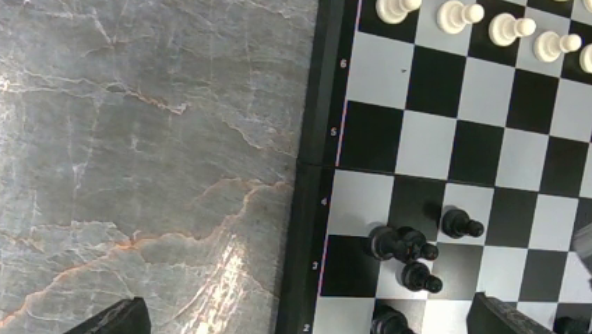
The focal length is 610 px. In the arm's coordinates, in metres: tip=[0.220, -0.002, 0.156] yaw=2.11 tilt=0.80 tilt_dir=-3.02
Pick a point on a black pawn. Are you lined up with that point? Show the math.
Black pawn: pixel (460, 227)
Where the gripper would land if it went straight down: (188, 225)
Offset right in the image ≈ 0.139 m
Offset up in the image ≈ -0.005 m
Image right, in the arm's axes = (cos(yaw), sin(yaw)) = (cos(2.11), sin(2.11)) = (-0.513, 0.858)
Image up, in the arm's axes = (-sin(yaw), cos(yaw)) = (-0.858, -0.513)
Move = offset right × image right + offset up × image up = 0.139 × (-0.513, 0.858) + (-0.005) × (-0.858, -0.513) = (-0.067, 0.122) m
Goal = tip + move = (0.220, -0.002) + (-0.067, 0.122) = (0.153, 0.120) m
Length of the move = √((-0.067)² + 0.122²) = 0.139 m
Lined up (within 0.02 m)? 0.139 ≥ 0.02, so no
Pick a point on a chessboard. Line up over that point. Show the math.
Chessboard: pixel (460, 125)
Where the gripper would land if it went straight down: (188, 225)
Offset right in the image ≈ 0.138 m
Offset up in the image ≈ 0.048 m
Image right, in the arm's axes = (cos(yaw), sin(yaw)) = (cos(2.11), sin(2.11)) = (-0.513, 0.858)
Image up, in the arm's axes = (-sin(yaw), cos(yaw)) = (-0.858, -0.513)
Move = offset right × image right + offset up × image up = 0.138 × (-0.513, 0.858) + 0.048 × (-0.858, -0.513) = (-0.112, 0.094) m
Goal = tip + move = (0.220, -0.002) + (-0.112, 0.094) = (0.108, 0.092) m
Length of the move = √((-0.112)² + 0.094²) = 0.146 m
Lined up already (within 0.02 m)? 0.146 ≥ 0.02, so no
